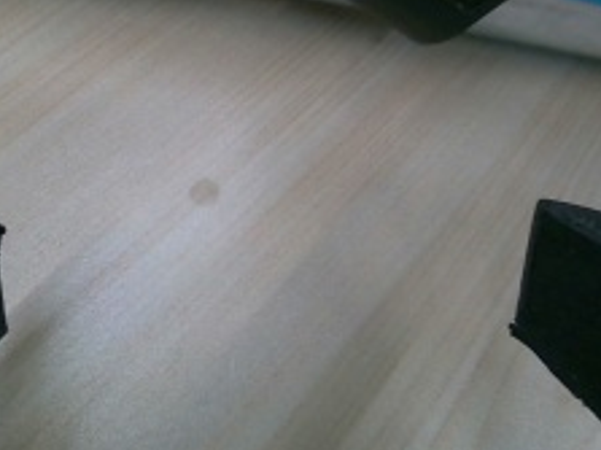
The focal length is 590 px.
Roughly how far is the spot at pixel (216, 125) from the spot at pixel (109, 1) in the actual scene? Give it in centimetres. A rough figure will do.
4 centimeters.
Taking 9 centimeters as the threshold, is the spot at pixel (41, 238) beyond it from the camera? Return a boolean.
True
Report the depth value at the spot at pixel (216, 125). Give it in centimetres. A rough figure will do.
13 centimeters.
